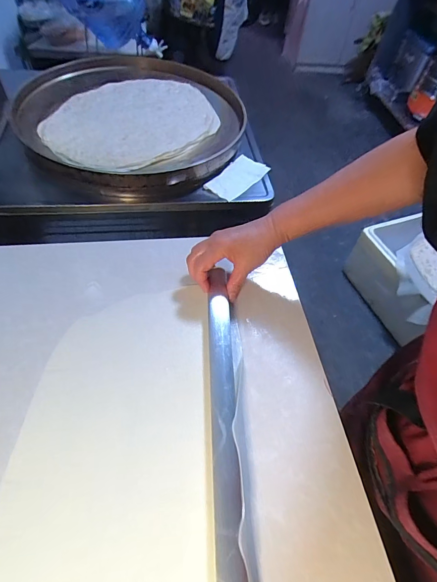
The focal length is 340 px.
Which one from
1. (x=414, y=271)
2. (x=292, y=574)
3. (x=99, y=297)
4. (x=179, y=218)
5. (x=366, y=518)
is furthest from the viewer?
(x=414, y=271)

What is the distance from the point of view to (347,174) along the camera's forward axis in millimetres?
438

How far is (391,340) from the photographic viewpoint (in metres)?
1.59

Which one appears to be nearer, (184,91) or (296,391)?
(296,391)

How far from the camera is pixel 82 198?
2.660 feet

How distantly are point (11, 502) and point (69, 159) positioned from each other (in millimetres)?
687

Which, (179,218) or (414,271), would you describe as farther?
(414,271)

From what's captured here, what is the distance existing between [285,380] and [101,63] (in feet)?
3.62

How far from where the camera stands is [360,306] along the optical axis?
1.69 metres

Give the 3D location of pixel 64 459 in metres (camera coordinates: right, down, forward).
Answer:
(-0.168, 0.183, 0.373)

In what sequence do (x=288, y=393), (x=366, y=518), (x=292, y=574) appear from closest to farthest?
1. (x=292, y=574)
2. (x=366, y=518)
3. (x=288, y=393)

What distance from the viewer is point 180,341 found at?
475 millimetres

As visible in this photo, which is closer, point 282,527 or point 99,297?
point 282,527

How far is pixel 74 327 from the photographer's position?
0.47 m

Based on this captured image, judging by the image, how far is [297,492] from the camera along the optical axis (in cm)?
37.3

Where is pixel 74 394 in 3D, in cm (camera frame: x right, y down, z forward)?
(-17.6, 12.7, 41.7)

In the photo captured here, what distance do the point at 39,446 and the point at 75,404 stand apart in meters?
0.06

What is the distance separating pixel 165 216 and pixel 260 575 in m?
0.69

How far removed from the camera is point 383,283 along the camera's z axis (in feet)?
5.14

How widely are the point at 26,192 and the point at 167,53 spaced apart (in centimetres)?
126.5

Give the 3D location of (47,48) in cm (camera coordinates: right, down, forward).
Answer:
(-80.3, -114.3, 160.8)

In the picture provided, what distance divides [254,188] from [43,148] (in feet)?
1.66

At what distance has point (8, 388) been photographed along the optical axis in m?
0.42
